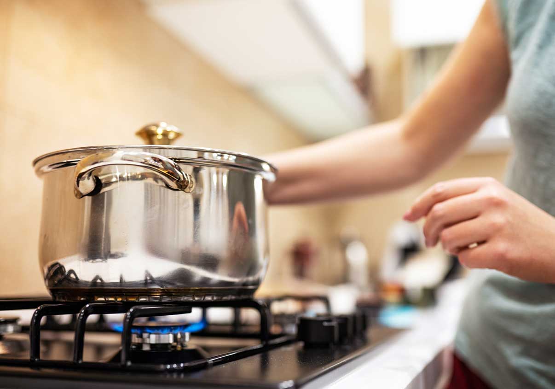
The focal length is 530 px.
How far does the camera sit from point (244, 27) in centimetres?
119

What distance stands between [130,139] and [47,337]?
54 cm

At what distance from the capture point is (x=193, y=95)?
1.39m

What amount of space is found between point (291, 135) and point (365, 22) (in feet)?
3.43

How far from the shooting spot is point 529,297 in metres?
0.61

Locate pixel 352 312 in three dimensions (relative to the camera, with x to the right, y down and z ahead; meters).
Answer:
(0.10, 0.16, 0.70)

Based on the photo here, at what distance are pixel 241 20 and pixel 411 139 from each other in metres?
0.57

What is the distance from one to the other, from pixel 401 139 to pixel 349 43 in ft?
4.02

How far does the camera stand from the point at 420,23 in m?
2.05

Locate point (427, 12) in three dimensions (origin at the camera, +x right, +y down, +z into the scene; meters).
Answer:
(0.57, -0.70, 2.02)

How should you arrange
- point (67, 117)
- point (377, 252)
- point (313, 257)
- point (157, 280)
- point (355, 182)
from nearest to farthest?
point (157, 280) < point (355, 182) < point (67, 117) < point (313, 257) < point (377, 252)

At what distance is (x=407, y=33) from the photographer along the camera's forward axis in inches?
83.3

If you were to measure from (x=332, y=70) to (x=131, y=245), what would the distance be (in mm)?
1130

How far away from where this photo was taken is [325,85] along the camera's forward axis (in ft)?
5.06

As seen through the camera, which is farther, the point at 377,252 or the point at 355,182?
the point at 377,252

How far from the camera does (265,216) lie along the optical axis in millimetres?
545

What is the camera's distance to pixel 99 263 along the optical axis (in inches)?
16.4

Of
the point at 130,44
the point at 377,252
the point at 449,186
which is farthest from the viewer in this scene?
the point at 377,252

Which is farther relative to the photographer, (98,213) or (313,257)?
(313,257)

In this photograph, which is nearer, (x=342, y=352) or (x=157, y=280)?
(x=157, y=280)

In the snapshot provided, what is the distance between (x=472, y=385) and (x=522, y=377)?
0.42 ft

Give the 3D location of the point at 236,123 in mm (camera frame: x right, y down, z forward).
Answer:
(-129, -222, 1652)

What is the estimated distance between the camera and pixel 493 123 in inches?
86.0
